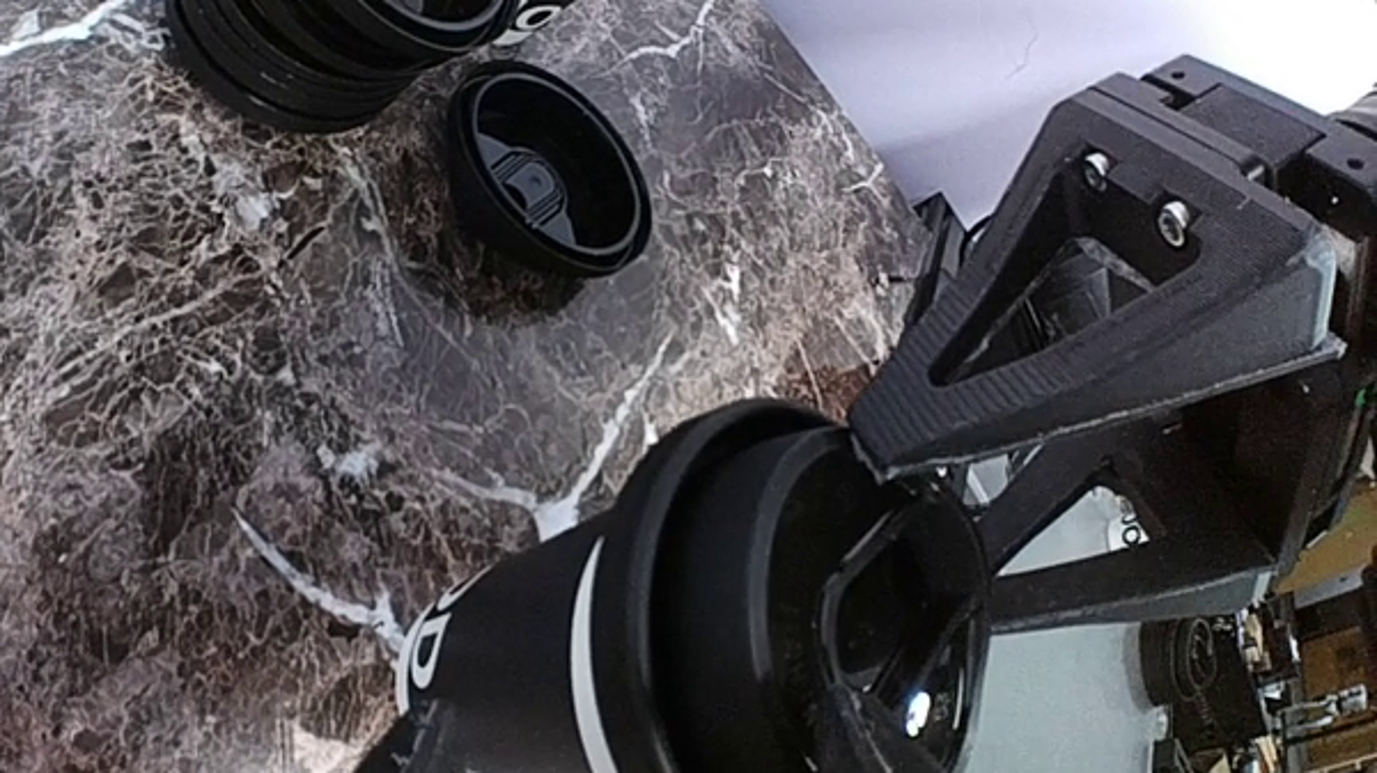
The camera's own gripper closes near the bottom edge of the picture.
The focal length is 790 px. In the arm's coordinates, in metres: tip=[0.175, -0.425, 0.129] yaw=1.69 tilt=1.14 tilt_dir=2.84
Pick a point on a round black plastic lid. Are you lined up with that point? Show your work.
Round black plastic lid: at (547, 189)
Where the gripper would land if lowered straight down: (615, 738)
Gap right in the image ~ 0.050 m, ignoring height (the point only appears left of the landing spot because of the viewpoint)
Gap up in the image ~ 0.191 m
Image right, in the arm's axes = (cos(yaw), sin(yaw)) = (cos(1.69), sin(1.69)) = (-0.119, 0.993)
Image up, in the arm's axes = (-sin(yaw), cos(yaw)) = (-0.993, -0.119)
Move = gap right * image right + gap up * image up = 0.050 * (-0.119, 0.993) + 0.191 * (-0.993, -0.119) = (-0.196, 0.027) m
Goal = tip + move = (0.175, -0.425) + (-0.196, 0.027) = (-0.021, -0.398) m
Distance to move = sqrt((-0.196)**2 + 0.027**2) = 0.198 m
Lined up (within 0.02 m)? 0.198 >= 0.02, so no
